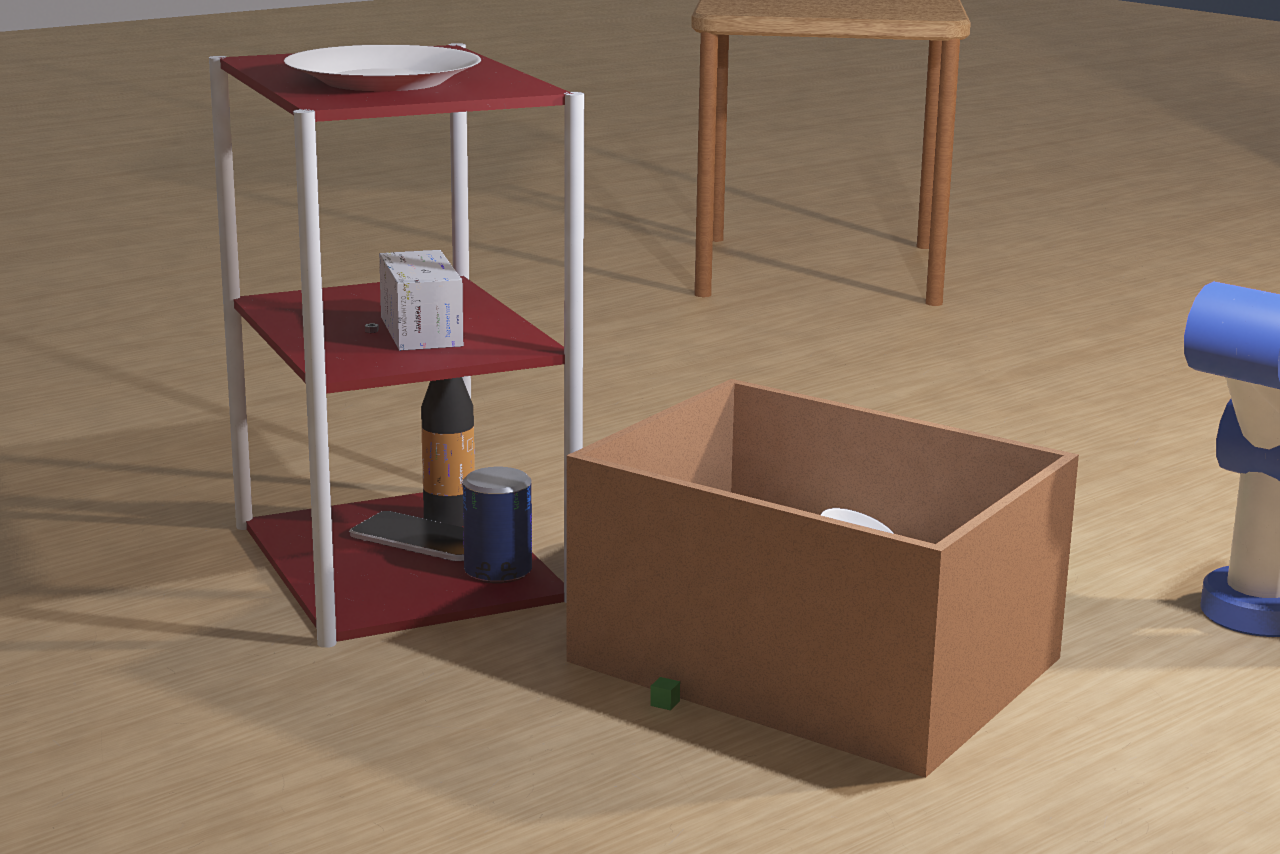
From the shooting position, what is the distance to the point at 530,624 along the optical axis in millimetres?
2072

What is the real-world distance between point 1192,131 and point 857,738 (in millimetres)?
3263

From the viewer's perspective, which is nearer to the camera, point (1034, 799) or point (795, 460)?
point (1034, 799)

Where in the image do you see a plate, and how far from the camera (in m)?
[382,65], 2.059 m

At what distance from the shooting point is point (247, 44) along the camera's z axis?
580.1cm

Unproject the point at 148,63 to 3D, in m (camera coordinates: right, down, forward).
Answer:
(-1.349, -0.998, 5.454)

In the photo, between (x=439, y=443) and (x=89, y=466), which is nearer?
(x=439, y=443)

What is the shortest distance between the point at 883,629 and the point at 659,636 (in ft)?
0.817

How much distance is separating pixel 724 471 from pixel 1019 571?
1.318 feet

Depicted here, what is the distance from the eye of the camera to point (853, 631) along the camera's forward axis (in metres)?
1.781

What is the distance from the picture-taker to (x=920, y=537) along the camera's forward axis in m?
2.056

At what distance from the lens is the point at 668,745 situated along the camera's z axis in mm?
1829

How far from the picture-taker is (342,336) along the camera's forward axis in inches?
82.06

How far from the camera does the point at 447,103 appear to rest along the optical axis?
1899 mm

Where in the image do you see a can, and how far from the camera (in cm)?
(497, 524), 211.7 cm

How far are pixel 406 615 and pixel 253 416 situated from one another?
0.711 meters

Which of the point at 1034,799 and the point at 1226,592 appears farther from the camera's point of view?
the point at 1226,592

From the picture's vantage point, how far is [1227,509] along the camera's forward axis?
7.898ft

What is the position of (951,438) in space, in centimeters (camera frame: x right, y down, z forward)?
(31.4, 1.2, 200.4)
